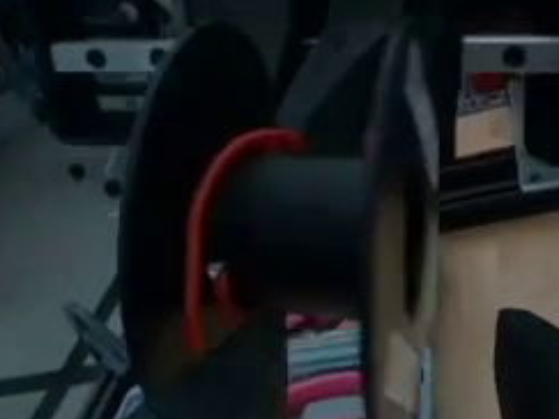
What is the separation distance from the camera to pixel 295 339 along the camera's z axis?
47.9cm

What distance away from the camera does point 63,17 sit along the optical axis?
221mm

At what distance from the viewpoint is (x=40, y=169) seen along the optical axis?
3.593 m

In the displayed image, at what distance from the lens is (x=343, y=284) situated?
102 mm

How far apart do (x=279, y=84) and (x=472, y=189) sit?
17.11 inches

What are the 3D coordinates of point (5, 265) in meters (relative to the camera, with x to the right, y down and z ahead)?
(-0.999, 0.208, 2.813)

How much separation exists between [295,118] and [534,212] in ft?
1.424

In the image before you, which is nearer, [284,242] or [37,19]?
[284,242]

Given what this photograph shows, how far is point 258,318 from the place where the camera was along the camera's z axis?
0.100 metres

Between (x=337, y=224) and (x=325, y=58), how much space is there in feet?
0.193

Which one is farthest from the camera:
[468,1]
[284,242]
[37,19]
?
[37,19]

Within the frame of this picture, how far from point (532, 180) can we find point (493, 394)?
0.185 m

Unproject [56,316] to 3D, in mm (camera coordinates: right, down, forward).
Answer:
(-685, 332, 2358)

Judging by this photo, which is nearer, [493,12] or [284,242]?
[284,242]

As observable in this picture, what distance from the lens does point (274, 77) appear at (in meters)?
0.149

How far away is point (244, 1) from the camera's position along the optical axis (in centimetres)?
17.7

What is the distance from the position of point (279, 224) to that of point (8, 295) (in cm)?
266.4

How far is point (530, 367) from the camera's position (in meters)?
0.090

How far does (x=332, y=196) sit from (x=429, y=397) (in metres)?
0.319

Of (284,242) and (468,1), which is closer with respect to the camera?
(284,242)

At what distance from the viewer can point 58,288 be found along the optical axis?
98.65 inches

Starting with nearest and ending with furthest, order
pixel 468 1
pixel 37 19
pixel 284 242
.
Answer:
pixel 284 242 → pixel 468 1 → pixel 37 19

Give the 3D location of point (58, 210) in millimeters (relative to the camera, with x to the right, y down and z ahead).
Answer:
(-877, 6, 3057)
